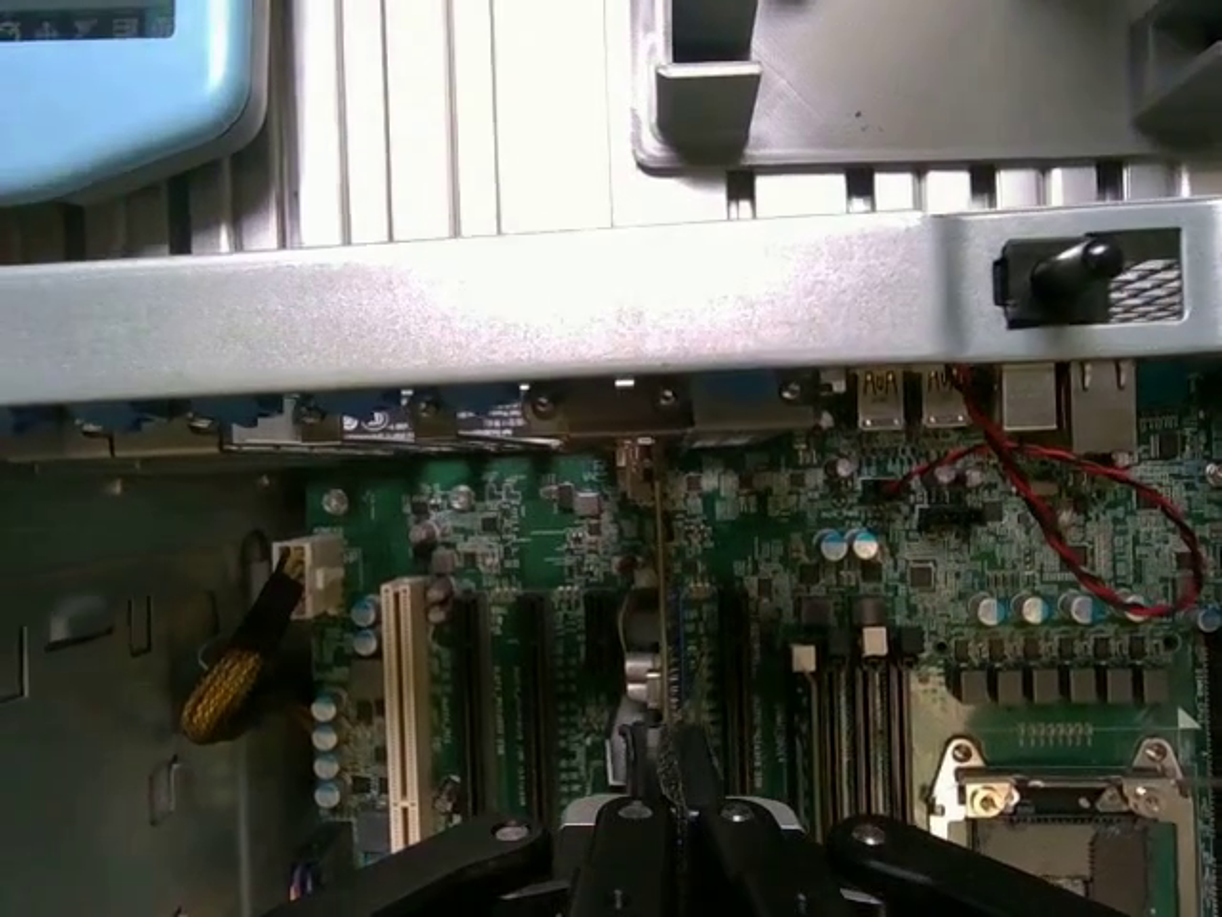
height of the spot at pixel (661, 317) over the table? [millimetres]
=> About 164 millimetres
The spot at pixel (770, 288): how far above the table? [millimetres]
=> About 165 millimetres
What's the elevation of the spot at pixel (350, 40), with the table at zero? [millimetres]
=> About 0 millimetres
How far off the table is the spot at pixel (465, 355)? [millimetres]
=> About 163 millimetres
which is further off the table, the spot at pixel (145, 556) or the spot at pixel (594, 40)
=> The spot at pixel (145, 556)
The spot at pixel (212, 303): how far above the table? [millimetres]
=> About 163 millimetres
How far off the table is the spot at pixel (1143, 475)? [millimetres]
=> About 16 millimetres
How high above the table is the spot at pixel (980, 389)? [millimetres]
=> About 32 millimetres
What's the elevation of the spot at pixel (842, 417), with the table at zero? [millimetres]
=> About 21 millimetres
